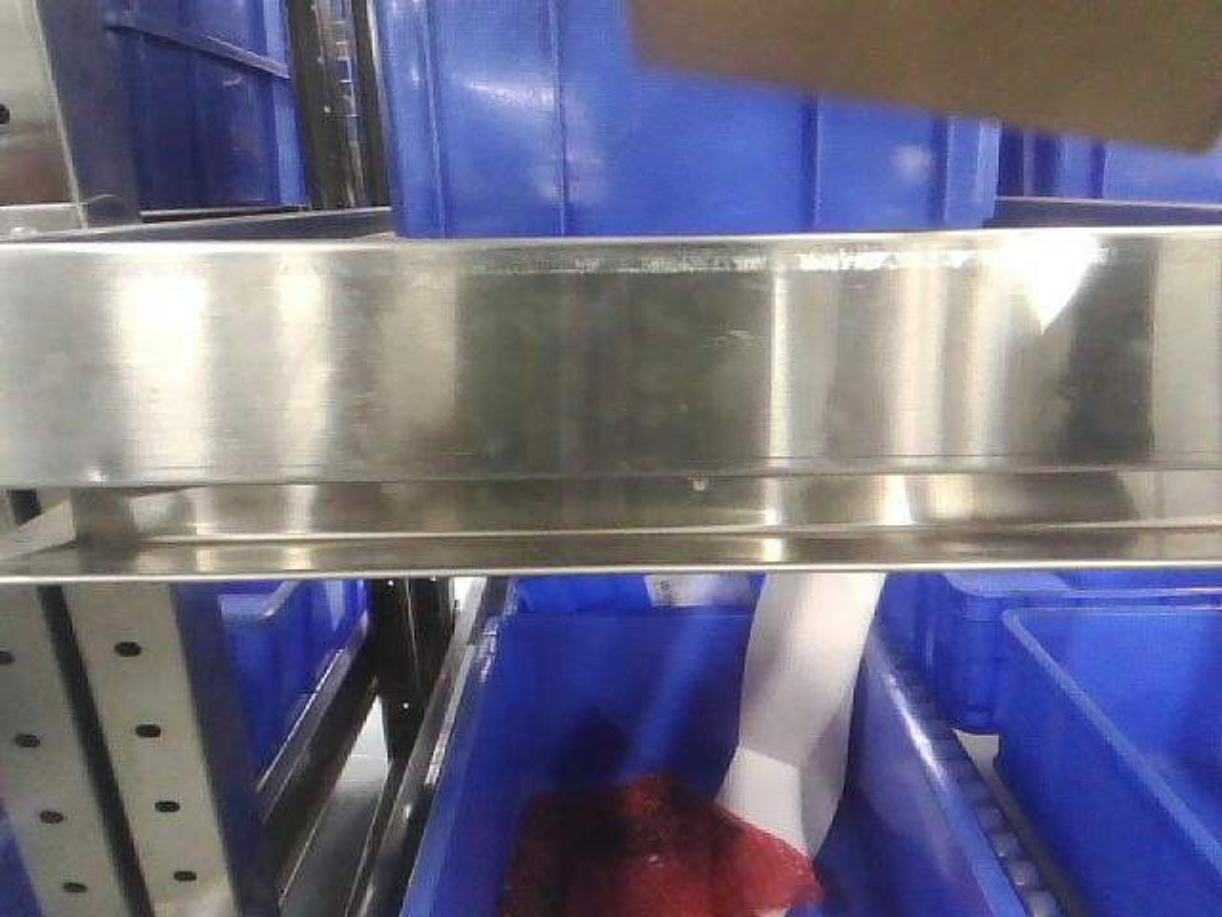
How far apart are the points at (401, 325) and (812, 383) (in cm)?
11.6
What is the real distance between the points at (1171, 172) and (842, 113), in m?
0.294
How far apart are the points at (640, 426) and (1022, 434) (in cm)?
11.0
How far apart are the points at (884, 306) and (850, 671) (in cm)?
61.5
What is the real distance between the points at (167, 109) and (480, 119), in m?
0.440
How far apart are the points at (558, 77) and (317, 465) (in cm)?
30.9
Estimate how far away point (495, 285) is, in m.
0.259
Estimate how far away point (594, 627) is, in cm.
89.7
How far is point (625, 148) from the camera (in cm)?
50.6
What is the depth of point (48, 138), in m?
0.366
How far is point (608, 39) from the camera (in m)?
0.494
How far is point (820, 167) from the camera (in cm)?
50.0
